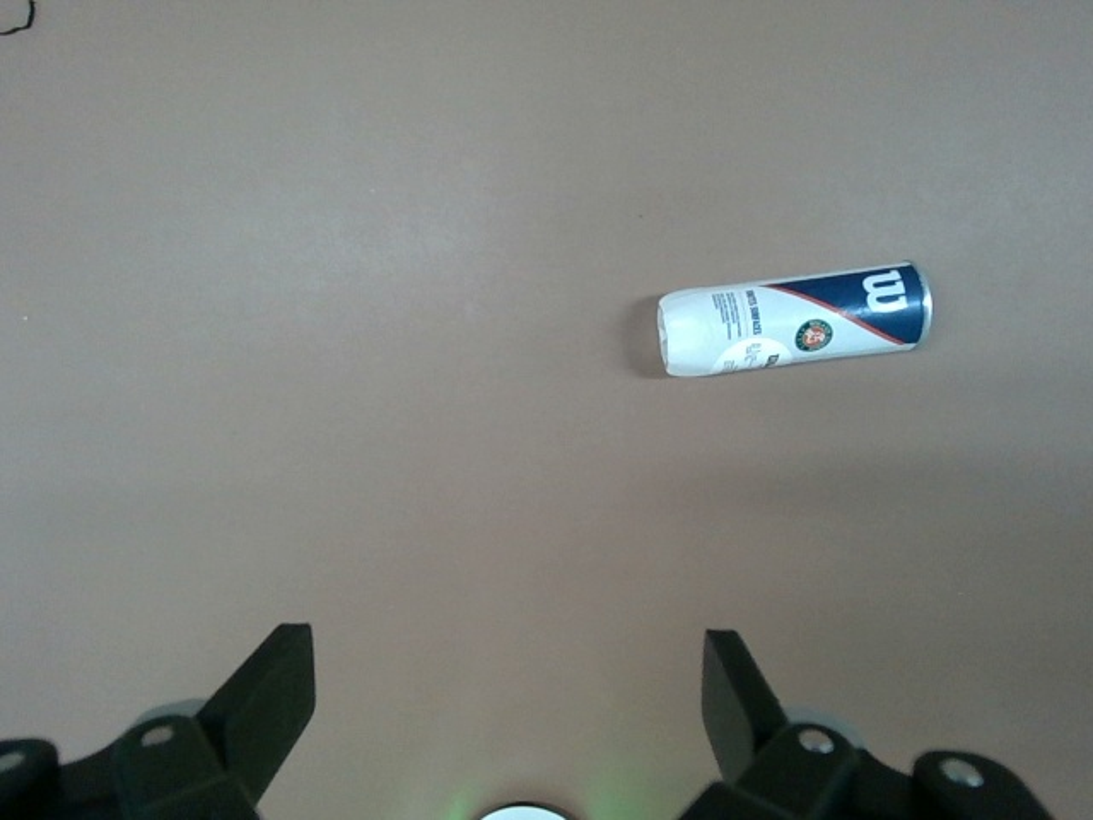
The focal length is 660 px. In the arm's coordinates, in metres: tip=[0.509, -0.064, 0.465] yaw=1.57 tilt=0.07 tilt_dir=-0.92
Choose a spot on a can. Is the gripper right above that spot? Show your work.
Can: at (772, 323)
Where the gripper would land: (570, 417)
Offset right in the picture ≈ 0.167 m
Offset up in the picture ≈ 0.085 m
Picture right, in the arm's axes = (cos(yaw), sin(yaw)) = (cos(1.57), sin(1.57)) = (0.001, 1.000)
Picture up, in the arm's axes = (-sin(yaw), cos(yaw)) = (-1.000, 0.001)
Move = offset right × picture right + offset up × picture up = 0.167 × (0.001, 1.000) + 0.085 × (-1.000, 0.001) = (-0.085, 0.167) m
Target = tip + move = (0.509, -0.064) + (-0.085, 0.167) = (0.424, 0.103) m
Distance to move = √((-0.085)² + 0.167²) = 0.187 m
Lined up (within 0.02 m)? 0.187 ≥ 0.02, so no
